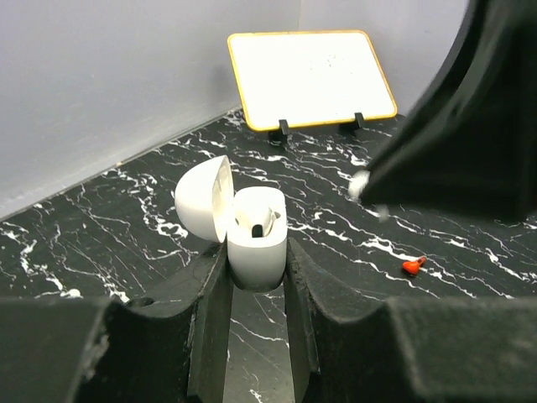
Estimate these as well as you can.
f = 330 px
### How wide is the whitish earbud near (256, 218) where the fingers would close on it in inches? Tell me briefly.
Around 0.5 inches across.

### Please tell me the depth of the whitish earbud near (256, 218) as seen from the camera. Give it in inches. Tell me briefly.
About 4.3 inches.

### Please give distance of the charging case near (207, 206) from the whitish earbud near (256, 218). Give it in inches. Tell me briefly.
Looks like 0.7 inches.

